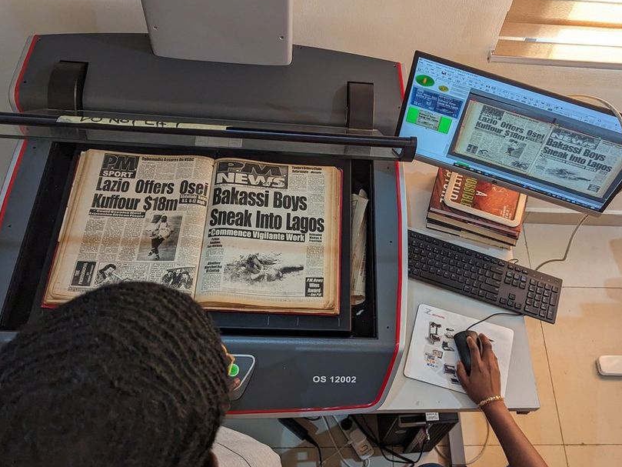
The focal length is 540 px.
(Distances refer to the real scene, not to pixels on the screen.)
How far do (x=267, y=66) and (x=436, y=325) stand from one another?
2.13ft

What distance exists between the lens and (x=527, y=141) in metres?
1.05

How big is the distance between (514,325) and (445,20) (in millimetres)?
707

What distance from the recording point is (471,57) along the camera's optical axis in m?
1.34

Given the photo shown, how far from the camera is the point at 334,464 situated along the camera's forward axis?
1.61 m

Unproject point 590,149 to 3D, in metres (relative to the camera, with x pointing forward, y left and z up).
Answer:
(1.03, -0.53, 0.16)

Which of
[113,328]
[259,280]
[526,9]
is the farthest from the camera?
[526,9]

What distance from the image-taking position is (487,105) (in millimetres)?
1023

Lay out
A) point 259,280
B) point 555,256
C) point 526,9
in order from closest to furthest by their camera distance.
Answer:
point 259,280, point 526,9, point 555,256

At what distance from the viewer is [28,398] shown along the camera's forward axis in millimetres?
457

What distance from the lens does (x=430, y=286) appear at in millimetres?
1222

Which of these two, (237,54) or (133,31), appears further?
(133,31)

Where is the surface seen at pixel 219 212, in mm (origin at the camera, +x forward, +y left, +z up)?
(998, 169, 38)

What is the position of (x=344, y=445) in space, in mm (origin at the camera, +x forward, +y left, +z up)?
(1629, -102, -638)

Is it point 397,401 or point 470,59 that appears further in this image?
point 470,59

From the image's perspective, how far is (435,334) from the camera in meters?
1.16

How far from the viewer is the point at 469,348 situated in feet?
3.66

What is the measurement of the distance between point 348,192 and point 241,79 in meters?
0.32

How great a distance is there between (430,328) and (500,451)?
0.74 metres

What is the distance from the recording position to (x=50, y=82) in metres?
1.05

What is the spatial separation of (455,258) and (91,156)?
0.80 metres

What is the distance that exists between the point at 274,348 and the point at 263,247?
181 millimetres

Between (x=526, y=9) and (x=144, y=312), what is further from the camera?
(x=526, y=9)
